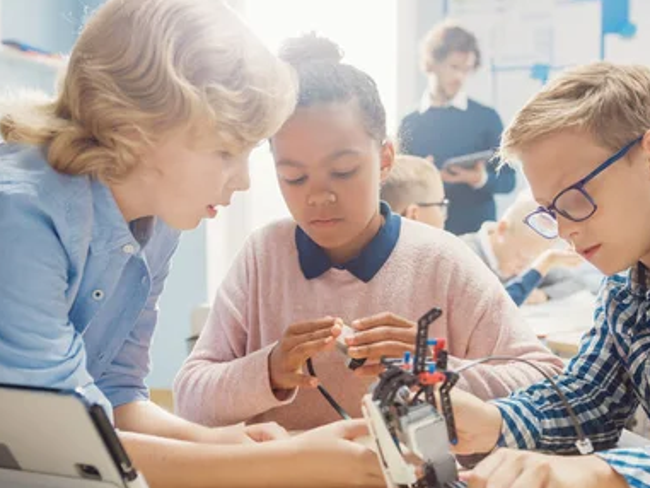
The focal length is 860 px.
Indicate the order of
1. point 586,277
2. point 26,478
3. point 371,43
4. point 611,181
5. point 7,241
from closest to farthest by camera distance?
point 26,478 → point 7,241 → point 611,181 → point 586,277 → point 371,43

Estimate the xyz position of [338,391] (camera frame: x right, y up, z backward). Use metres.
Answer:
(0.03, -0.27, -1.57)

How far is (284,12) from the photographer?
4829mm

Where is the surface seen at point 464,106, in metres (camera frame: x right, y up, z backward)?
(0.68, 0.67, -4.18)

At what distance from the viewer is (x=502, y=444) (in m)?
1.21

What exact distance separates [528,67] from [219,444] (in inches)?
162

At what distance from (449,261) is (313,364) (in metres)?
0.32

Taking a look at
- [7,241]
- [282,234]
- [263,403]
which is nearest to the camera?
[7,241]

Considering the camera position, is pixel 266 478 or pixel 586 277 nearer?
pixel 266 478

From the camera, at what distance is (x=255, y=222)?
4.84 m

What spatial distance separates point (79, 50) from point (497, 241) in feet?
9.22

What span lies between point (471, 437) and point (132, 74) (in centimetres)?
67

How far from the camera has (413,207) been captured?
251 cm

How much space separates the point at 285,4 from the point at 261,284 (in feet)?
11.4

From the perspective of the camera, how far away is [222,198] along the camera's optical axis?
123cm

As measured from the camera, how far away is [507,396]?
138 cm

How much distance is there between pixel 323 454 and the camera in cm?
105

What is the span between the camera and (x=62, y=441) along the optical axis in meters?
0.77

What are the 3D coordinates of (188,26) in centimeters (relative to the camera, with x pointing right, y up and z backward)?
(-17, 28, -112)

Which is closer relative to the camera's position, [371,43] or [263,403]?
[263,403]

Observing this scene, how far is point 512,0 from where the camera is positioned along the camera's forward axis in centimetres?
488

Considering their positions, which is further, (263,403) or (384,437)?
(263,403)

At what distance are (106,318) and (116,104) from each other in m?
0.33
